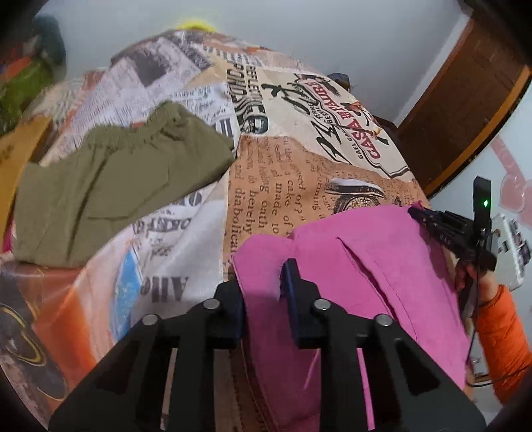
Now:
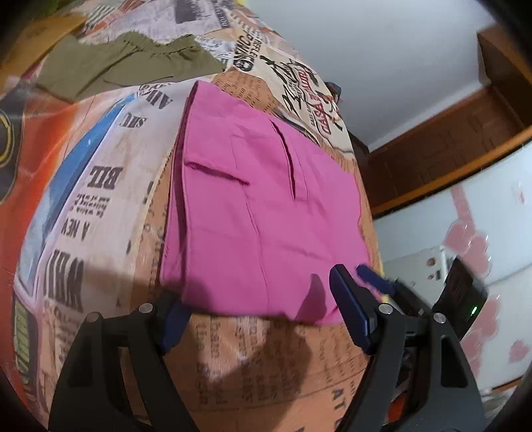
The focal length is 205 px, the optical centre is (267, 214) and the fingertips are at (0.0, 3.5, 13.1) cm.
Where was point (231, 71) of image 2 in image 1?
[245, 150]
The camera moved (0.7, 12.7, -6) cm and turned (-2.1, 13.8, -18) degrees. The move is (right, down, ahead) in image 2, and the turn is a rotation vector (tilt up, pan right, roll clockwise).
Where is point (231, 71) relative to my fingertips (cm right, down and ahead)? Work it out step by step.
Match in image 1: (245, 150)
Lens distortion: too large to triangulate
Estimated depth ≈ 23.9 cm
Right of the camera ≈ -5.2 cm
Down from the camera ≈ -20.5 cm
From the fingertips = (right, down, depth) − fingertips = (-5.2, -20.5, 23.9) − (0.0, 3.5, 13.1) = (-5.2, -24.0, 10.8) cm
Is that point where the fingertips would close? no
